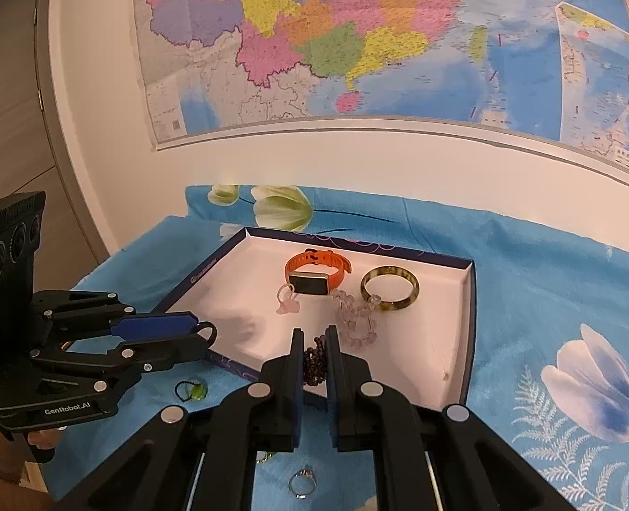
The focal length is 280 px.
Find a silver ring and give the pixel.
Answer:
(303, 482)

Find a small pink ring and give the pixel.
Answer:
(286,300)

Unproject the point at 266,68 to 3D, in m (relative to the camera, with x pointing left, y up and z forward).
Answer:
(0.072, 0.284, 0.351)

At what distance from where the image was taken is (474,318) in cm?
20.4

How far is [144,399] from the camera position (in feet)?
0.662

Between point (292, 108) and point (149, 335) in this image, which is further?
point (292, 108)

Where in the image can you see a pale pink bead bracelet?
(356, 318)

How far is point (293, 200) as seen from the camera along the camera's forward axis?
44.1cm

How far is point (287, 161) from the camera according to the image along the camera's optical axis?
43.2 cm

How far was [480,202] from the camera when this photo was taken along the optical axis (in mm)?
315

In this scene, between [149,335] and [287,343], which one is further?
[287,343]

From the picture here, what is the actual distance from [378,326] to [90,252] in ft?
4.537

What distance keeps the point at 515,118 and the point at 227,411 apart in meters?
0.372

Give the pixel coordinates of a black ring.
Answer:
(205, 330)

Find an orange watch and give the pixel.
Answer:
(317,269)

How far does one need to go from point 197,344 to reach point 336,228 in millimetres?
304

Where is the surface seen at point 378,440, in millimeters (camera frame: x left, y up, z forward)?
(-17, -49, 61)

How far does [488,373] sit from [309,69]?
1.349 feet

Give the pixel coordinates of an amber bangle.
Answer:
(390, 290)

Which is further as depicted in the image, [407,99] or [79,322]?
[407,99]

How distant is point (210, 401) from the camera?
0.664 feet

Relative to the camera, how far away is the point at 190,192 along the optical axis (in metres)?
0.566

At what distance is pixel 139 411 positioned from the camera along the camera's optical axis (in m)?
0.190
